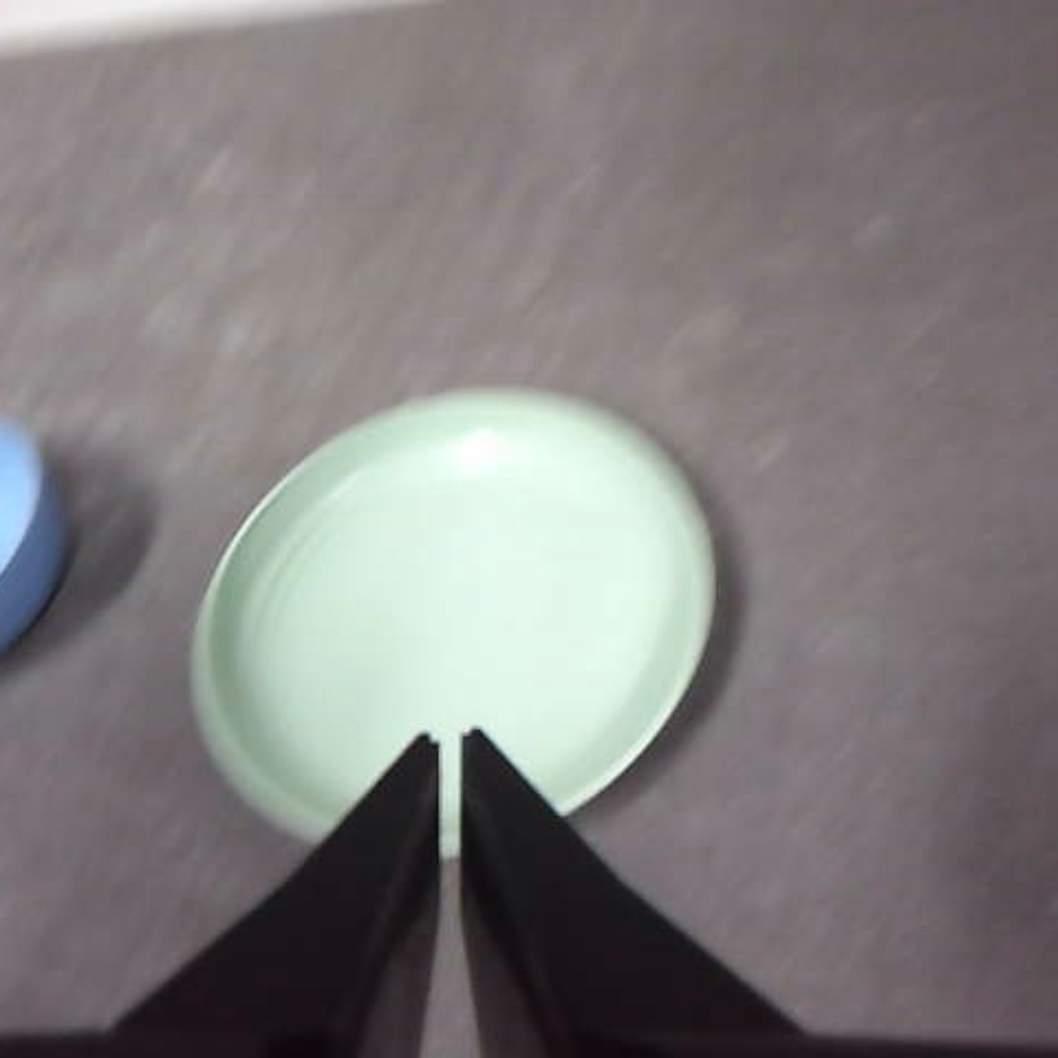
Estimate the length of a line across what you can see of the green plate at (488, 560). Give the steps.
Real size: about 20.2 cm
Opposite edges: (198, 714), (705, 527)
Apparent size = sqrt((705 - 198)^2 + (714 - 527)^2) = 540 px
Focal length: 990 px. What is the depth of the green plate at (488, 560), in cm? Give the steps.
Distance from the camera = focal length * real size / apparent size = 990 * 20.2 / 540 = 37.0 cm
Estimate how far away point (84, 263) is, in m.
0.631
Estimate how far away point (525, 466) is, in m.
0.432
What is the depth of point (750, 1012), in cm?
6.8
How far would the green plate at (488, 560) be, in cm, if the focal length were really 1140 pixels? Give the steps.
Distance from the camera = focal length * real size / apparent size = 1140 * 20.2 / 540 = 42.6 cm
